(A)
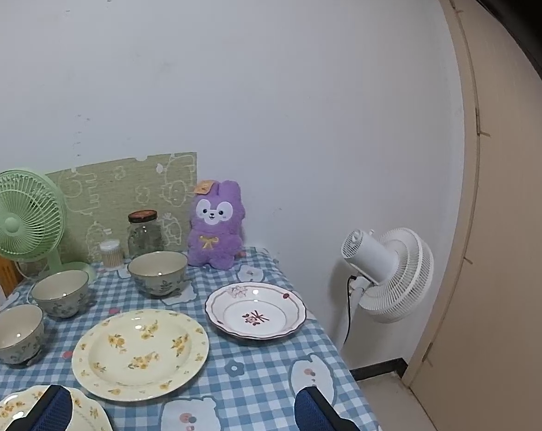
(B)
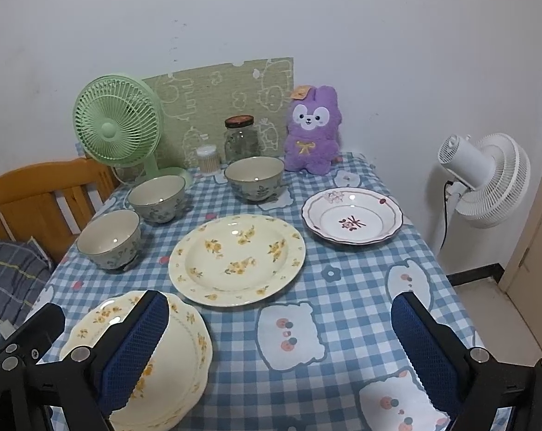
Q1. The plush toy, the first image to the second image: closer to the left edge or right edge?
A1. right edge

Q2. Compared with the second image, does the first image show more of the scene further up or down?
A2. up

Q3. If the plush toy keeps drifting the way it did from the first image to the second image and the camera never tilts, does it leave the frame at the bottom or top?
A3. top

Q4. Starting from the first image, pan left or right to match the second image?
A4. left

